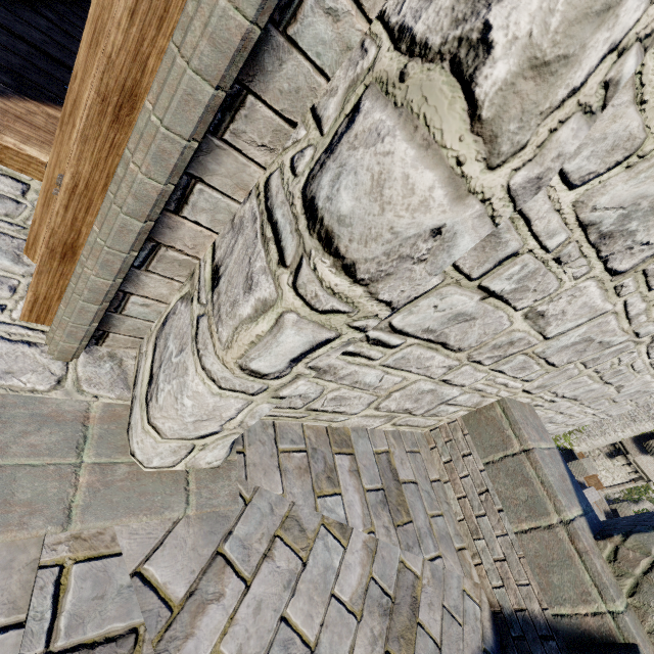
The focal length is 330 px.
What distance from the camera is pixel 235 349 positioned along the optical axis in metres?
1.21

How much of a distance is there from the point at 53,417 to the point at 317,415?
1658mm

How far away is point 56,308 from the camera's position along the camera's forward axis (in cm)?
173

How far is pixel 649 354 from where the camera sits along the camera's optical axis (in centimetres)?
330

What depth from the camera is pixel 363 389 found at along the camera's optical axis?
7.89ft

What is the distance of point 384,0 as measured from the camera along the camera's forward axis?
96 cm

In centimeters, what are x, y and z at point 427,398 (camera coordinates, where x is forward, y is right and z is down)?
(290, 89, 63)

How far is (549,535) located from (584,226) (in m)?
2.87

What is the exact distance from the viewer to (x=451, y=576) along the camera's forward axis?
2934 mm

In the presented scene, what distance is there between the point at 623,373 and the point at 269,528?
418cm

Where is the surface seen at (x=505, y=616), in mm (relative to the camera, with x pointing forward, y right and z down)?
(2996, 1634, 2654)

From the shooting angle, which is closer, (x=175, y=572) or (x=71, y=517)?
(x=71, y=517)

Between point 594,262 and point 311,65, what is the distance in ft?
5.29

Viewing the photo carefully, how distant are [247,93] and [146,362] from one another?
141 cm

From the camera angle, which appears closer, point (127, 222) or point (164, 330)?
point (127, 222)

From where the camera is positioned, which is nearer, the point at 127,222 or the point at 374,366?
the point at 127,222

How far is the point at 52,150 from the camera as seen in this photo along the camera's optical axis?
154cm

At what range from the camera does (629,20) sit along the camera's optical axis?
2.06 ft

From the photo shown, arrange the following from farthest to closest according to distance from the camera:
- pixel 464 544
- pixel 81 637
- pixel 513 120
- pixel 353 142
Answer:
pixel 464 544, pixel 81 637, pixel 353 142, pixel 513 120

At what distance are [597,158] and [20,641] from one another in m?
2.69

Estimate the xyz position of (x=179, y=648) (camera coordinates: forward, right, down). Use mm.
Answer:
(1495, -675, 1469)

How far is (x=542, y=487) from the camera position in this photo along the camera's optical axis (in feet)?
9.93

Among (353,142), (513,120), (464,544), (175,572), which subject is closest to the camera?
(513,120)
